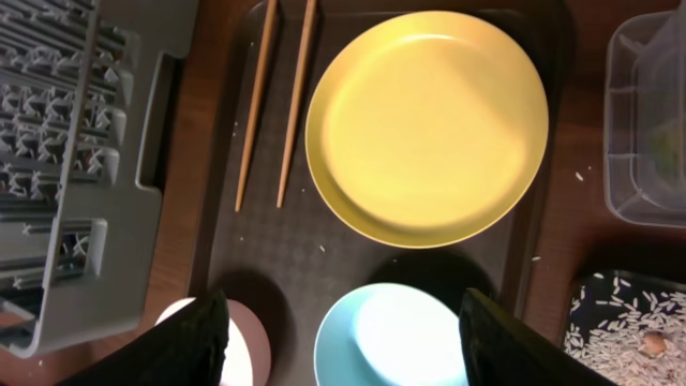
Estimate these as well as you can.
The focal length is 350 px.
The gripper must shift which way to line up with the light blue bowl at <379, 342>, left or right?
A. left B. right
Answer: B. right
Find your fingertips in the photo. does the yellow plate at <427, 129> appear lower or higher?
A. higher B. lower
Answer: A. higher
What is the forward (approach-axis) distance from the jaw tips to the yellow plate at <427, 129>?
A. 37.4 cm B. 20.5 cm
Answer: B. 20.5 cm
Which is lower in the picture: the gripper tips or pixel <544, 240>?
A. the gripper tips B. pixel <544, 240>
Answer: A. the gripper tips
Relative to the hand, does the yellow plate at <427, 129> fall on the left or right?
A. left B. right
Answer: B. right
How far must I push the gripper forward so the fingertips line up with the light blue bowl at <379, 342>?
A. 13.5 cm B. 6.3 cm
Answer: A. 13.5 cm
